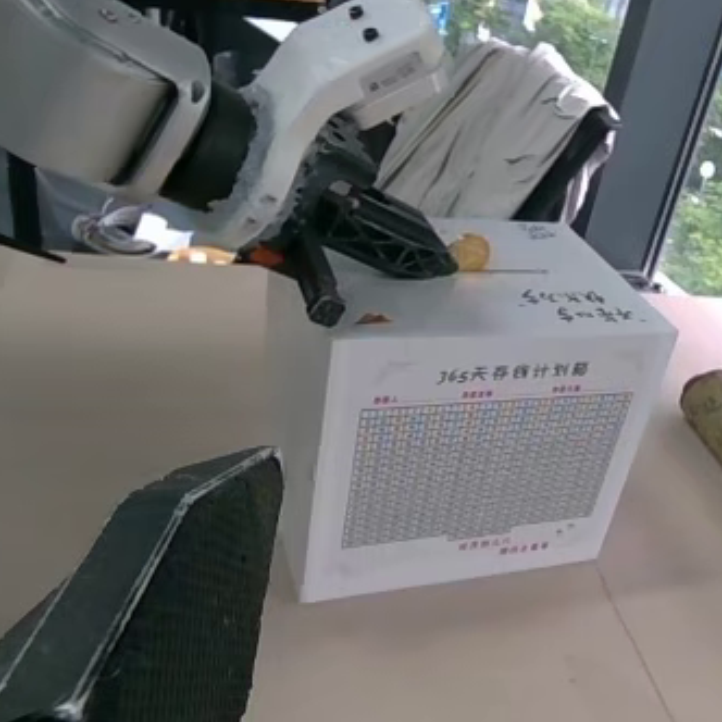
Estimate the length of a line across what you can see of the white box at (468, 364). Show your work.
True size ~ 17.4 cm
Edges: (449, 223), (497, 572)
Apparent size = sqrt((497 - 449)**2 + (572 - 223)**2) = 352 px
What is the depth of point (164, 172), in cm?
29.3
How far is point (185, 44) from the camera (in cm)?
29.7
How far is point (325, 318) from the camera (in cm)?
32.0
